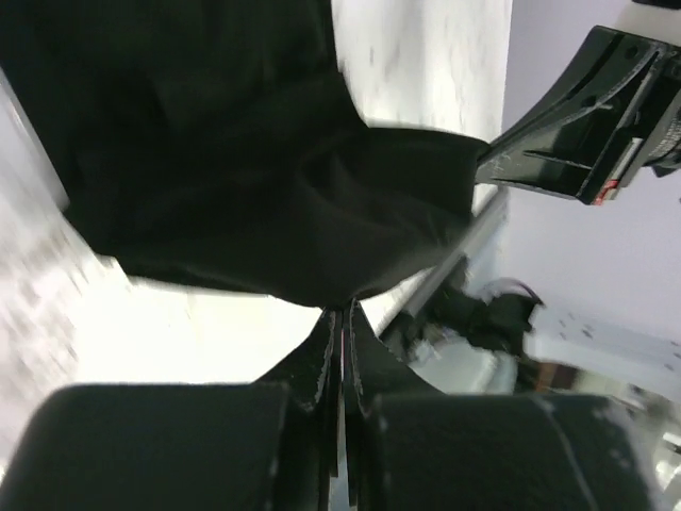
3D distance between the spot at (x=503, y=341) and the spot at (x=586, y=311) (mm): 400
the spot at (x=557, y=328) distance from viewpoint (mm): 537
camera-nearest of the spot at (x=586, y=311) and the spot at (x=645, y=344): spot at (x=645, y=344)
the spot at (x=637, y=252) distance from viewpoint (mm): 731
